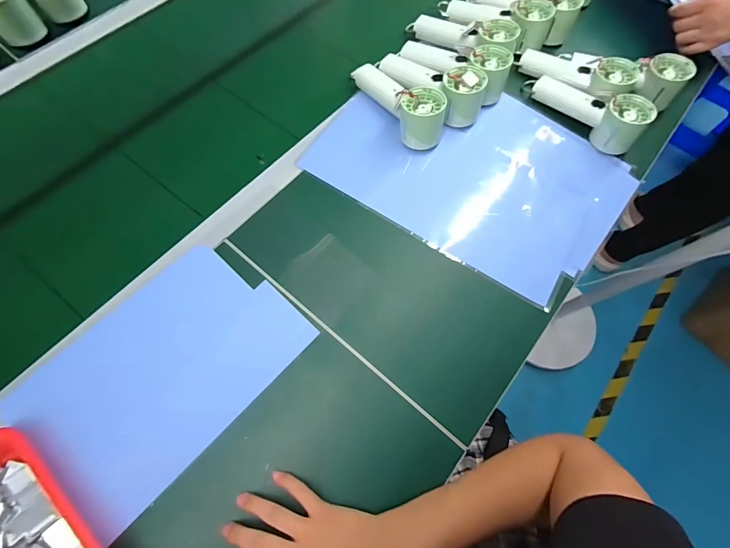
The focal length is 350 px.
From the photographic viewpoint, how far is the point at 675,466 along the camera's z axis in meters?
1.37

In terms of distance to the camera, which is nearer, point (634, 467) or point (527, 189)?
point (527, 189)

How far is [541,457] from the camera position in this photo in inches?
13.82

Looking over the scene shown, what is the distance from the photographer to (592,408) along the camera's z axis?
1096 millimetres

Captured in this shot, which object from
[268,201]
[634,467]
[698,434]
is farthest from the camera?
[634,467]

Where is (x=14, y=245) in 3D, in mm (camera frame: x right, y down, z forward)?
(-483, -39, 482)

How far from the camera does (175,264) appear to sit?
0.44m

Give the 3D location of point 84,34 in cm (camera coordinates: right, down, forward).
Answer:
(-47.0, -40.1, 58.8)

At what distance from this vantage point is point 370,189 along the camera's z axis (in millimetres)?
561

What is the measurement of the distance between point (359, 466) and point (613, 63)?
27.04 inches

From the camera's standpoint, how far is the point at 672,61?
0.55 metres

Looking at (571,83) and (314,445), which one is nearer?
(314,445)

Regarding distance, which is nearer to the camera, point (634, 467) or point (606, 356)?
point (606, 356)

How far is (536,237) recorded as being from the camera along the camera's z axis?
53.4 cm

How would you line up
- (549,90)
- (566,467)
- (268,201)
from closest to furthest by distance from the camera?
(566,467)
(268,201)
(549,90)

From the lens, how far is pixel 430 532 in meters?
0.33

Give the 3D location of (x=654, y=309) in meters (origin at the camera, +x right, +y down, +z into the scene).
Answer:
(1.011, 0.123, 1.227)

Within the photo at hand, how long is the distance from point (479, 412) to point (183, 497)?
0.33 metres

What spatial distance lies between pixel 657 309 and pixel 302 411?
4.453 ft

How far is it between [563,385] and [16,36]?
1.47 meters

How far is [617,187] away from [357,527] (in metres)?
0.58

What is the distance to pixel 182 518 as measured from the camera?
0.35m

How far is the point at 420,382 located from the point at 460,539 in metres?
0.16
